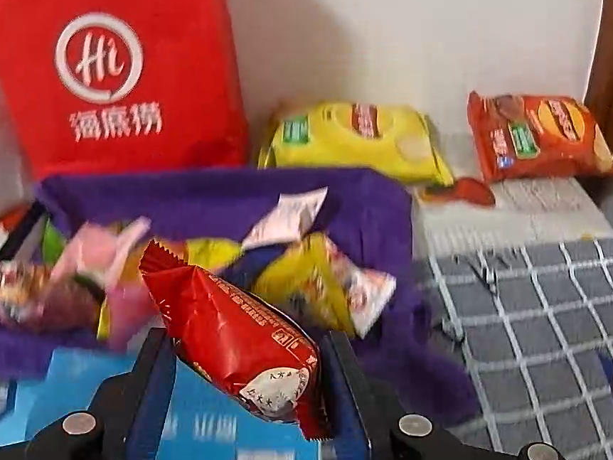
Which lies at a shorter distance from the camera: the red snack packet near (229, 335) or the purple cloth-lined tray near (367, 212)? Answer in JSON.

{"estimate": "red snack packet"}

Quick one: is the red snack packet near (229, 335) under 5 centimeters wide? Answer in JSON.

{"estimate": true}

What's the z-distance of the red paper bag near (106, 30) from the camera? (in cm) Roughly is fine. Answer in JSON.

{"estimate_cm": 33}

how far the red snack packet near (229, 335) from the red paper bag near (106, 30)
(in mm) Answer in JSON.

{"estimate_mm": 323}

